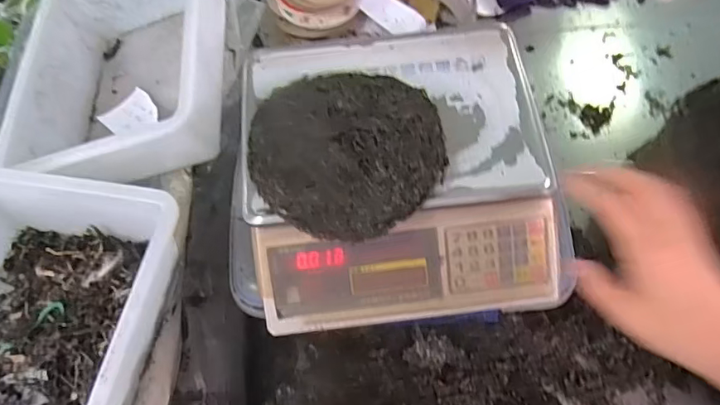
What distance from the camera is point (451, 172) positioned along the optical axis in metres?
0.53

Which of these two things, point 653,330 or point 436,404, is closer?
point 653,330

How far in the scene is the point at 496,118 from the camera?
55.8 centimetres

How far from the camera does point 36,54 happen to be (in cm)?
69.1

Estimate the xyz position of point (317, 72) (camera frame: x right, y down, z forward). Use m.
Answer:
(-0.049, -0.150, 0.590)

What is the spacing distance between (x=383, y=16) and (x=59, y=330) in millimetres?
649

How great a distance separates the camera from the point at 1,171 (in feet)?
1.76

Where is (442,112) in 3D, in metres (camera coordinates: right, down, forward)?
(0.090, -0.099, 0.563)

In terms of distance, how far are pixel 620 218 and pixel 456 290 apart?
0.21m

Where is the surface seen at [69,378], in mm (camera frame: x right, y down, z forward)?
(-297, 179, 518)

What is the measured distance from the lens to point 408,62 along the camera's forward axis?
0.60m

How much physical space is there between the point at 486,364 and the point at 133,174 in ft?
1.67

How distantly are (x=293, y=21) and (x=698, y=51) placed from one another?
29.60 inches

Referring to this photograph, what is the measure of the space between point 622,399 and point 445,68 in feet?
1.64

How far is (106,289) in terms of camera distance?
0.56 m

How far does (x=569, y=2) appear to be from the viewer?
1026 millimetres

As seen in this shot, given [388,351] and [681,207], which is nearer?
[681,207]

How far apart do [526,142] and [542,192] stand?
0.182 feet

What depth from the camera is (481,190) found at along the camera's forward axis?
1.727 feet

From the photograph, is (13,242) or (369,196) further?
(13,242)

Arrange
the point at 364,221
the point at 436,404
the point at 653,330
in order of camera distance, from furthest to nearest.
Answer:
the point at 436,404 > the point at 364,221 > the point at 653,330

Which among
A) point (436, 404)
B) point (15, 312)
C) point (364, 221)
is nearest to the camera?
point (364, 221)

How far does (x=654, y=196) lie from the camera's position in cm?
38.9
